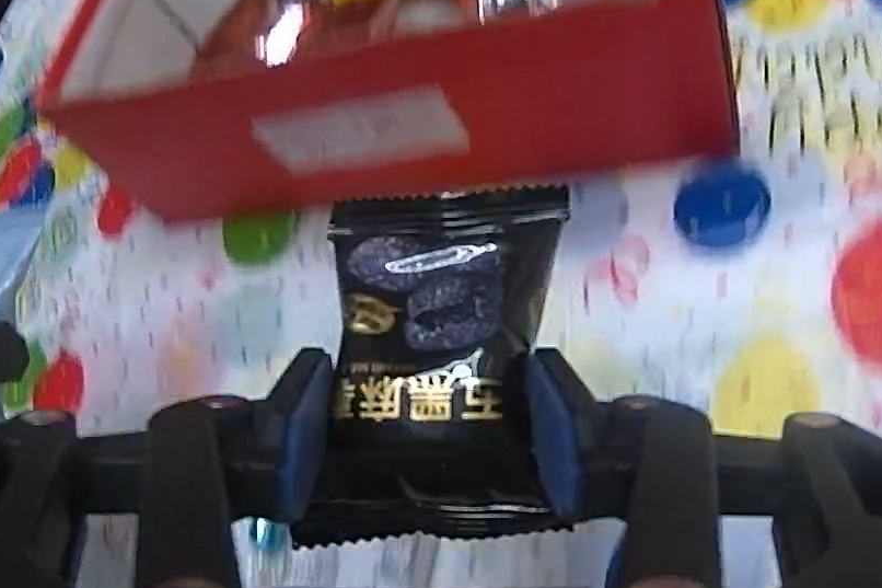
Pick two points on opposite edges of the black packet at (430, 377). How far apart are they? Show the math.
Actual size ≈ 6.1 cm
Opposite edges: (425, 532), (437, 197)
Size in the image = sqrt((437 - 425)^2 + (532 - 197)^2) = 335 px
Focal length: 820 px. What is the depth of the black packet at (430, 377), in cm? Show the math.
Distance = focal length * actual size / size in the image = 820 * 6.1 / 335 = 14.9 cm
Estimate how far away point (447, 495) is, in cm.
13.1
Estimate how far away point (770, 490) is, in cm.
8.5
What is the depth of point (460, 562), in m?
0.257
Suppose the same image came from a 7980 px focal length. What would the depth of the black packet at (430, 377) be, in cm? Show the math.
Distance = focal length * actual size / size in the image = 7980 * 6.1 / 335 = 145.3 cm
